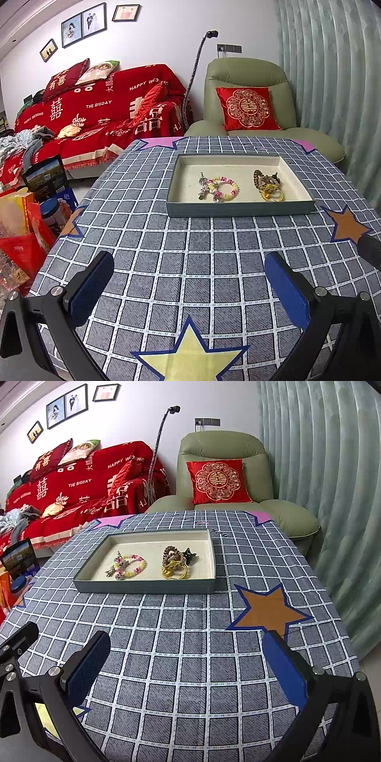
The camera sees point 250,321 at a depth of 16.9 centimetres.
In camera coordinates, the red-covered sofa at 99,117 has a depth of 155.5 centimetres.
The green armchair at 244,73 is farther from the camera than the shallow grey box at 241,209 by 90.1 centimetres.
